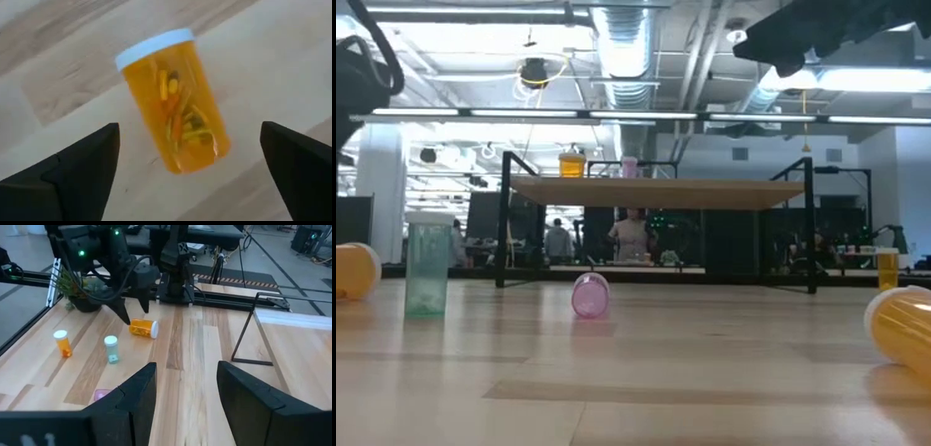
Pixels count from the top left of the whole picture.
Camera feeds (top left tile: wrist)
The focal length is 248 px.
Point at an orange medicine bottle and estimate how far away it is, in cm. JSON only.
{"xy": [173, 106], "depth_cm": 13.2}
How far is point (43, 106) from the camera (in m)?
0.16
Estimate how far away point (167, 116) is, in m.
0.13
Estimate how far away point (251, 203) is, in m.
0.16
